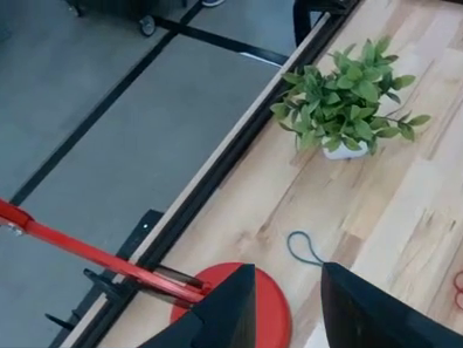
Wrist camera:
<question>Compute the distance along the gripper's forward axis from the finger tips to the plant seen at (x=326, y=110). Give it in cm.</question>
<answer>37 cm in the pointing direction.</answer>
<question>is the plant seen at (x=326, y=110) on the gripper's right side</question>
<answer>Yes.</answer>
